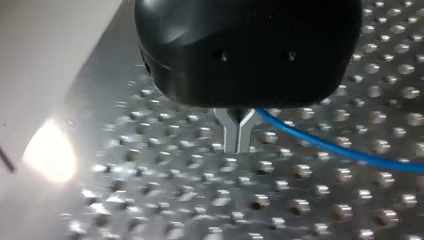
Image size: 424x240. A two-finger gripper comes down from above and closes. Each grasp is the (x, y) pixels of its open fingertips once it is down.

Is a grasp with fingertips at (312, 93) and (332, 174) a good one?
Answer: No

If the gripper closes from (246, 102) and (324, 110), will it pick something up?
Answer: No

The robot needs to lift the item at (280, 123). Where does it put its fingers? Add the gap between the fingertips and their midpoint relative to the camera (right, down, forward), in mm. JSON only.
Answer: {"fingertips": [[279, 110], [295, 160]], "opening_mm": 34, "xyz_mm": [40, 3, 169]}

